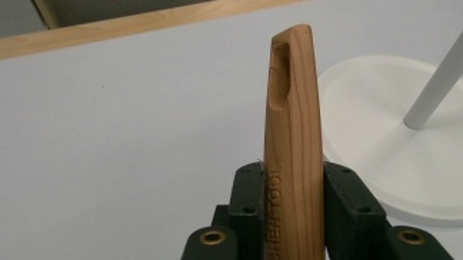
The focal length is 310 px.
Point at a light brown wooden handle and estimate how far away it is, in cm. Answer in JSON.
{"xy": [290, 177], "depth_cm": 8.7}
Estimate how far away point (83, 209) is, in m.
0.23
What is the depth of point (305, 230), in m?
0.09
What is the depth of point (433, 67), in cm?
35.1
